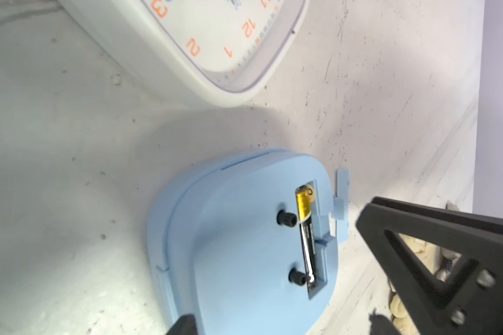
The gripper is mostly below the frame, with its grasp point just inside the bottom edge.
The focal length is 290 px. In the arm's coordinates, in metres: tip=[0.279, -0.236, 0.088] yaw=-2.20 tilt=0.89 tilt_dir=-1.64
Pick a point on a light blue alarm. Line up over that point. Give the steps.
Light blue alarm: at (228, 255)
Spot straight below the gripper: (230, 299)
Gap right in the image ≈ -0.001 m
Gap up in the image ≈ 0.017 m
Image right, in the arm's axes = (cos(yaw), sin(yaw)) = (cos(-2.20), sin(-2.20)) = (-0.589, -0.808)
Image up, in the arm's axes = (-sin(yaw), cos(yaw)) = (0.808, -0.589)
Move = gap right * image right + gap up * image up = -0.001 * (-0.589, -0.808) + 0.017 * (0.808, -0.589) = (0.014, -0.009) m
Goal = tip + move = (0.279, -0.236) + (0.014, -0.009) = (0.293, -0.245) m
Distance to move = sqrt(0.014^2 + (-0.009)^2) = 0.017 m
Lined up before the move (within 0.02 m)? 0.017 < 0.02, so yes
